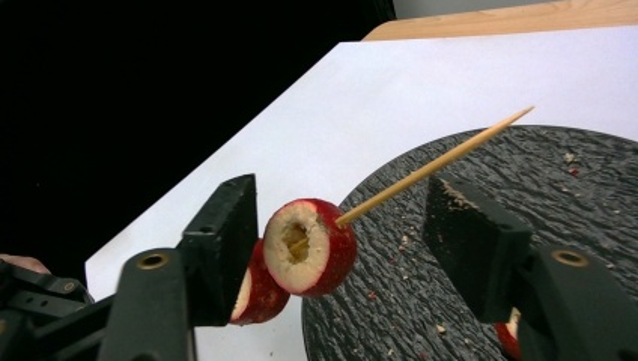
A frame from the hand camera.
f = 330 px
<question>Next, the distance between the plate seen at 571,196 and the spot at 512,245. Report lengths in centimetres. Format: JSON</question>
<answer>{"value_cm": 14.4}</answer>
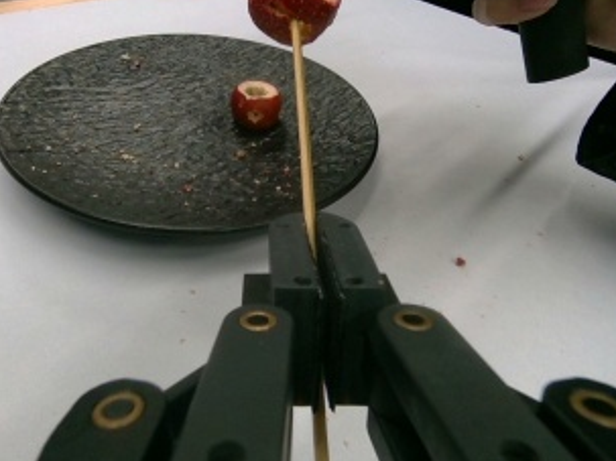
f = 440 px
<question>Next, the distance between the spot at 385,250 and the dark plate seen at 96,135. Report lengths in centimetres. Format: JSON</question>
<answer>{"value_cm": 16.5}</answer>
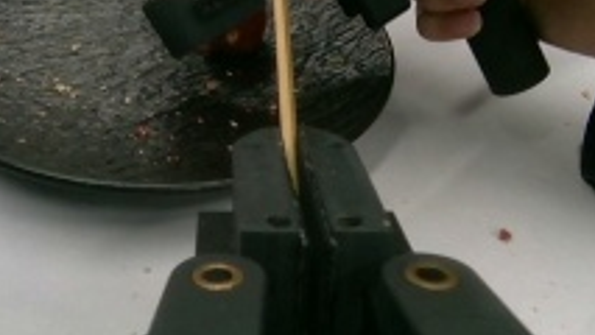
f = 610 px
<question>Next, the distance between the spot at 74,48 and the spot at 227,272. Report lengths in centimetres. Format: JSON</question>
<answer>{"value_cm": 21.0}</answer>
